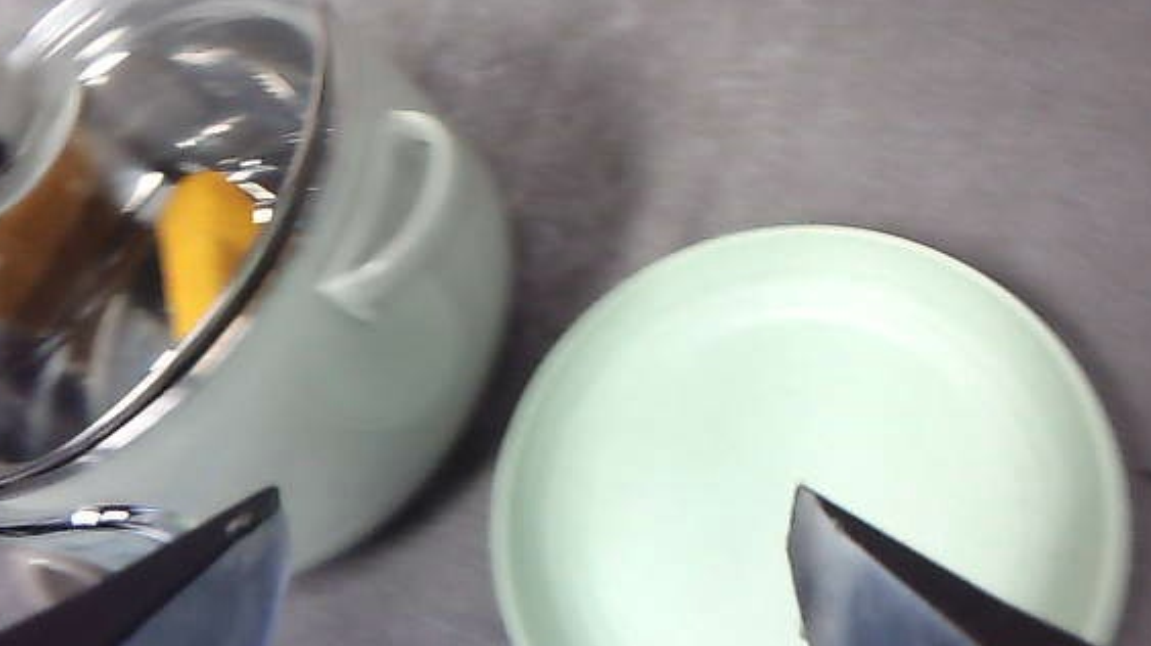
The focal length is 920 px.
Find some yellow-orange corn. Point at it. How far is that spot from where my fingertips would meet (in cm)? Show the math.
Where the fingertips would meet: at (538, 510), depth ≈ 13.4 cm
Yellow-orange corn: at (201, 244), depth ≈ 39.6 cm
Forward = object depth - fingertip depth = 39.6 - 13.4 = 26.2 cm
Right of the fingertips ≈ -14.5 cm
Down from the fingertips ≈ -6.4 cm
Total distance = √(forward² + right² + down²) = √(26.2² + (-14.5)² + (-6.4)²) = 30.6 cm
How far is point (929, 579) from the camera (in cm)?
8.4
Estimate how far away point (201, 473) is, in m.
0.304
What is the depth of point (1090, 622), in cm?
24.8
